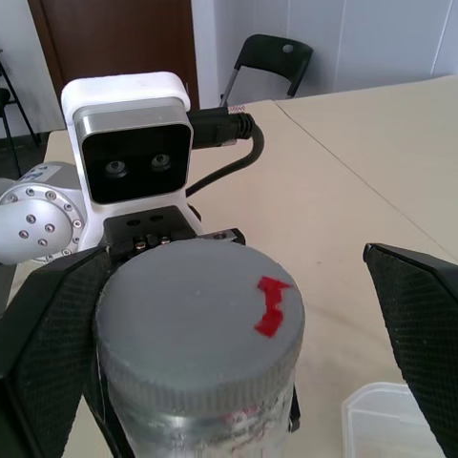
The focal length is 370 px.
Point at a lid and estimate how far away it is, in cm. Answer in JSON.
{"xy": [198, 329], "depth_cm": 7.6}
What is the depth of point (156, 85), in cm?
13.6
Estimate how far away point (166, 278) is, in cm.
8.9
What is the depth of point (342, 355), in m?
0.283
